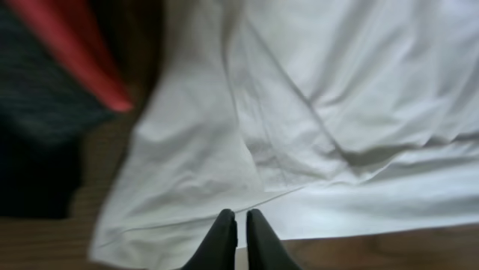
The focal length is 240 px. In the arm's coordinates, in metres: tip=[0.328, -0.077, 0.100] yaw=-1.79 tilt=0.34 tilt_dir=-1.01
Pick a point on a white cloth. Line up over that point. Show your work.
White cloth: at (308, 124)
Where the gripper would land: (207, 149)
Error right in the picture ≈ 0.088 m
Error up in the picture ≈ 0.019 m
Picture right, in the arm's axes = (cos(yaw), sin(yaw)) = (cos(-1.79), sin(-1.79)) = (-0.217, -0.976)
Picture up, in the arm's axes = (-sin(yaw), cos(yaw)) = (0.976, -0.217)
Move = error right · picture right + error up · picture up = 0.088 · (-0.217, -0.976) + 0.019 · (0.976, -0.217) = (-0.001, -0.090) m
Target = tip + move = (0.328, -0.077) + (-0.001, -0.090) = (0.327, -0.167) m
Distance to move = √((-0.001)² + (-0.090)²) = 0.090 m
Lined up already (within 0.02 m)? 0.090 ≥ 0.02, so no
